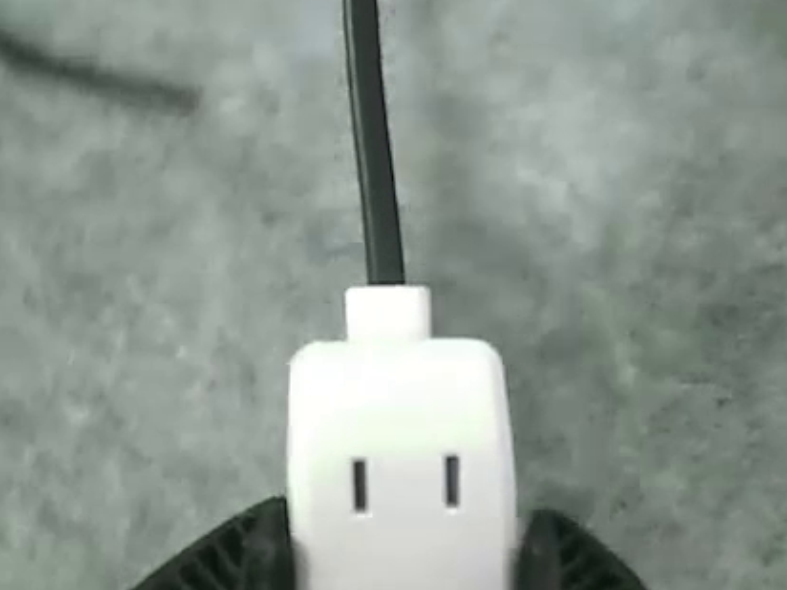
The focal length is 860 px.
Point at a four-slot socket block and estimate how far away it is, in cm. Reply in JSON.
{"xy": [394, 434], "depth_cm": 11.9}
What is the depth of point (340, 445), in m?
0.119
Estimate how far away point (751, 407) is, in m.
0.141
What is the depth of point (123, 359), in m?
0.148
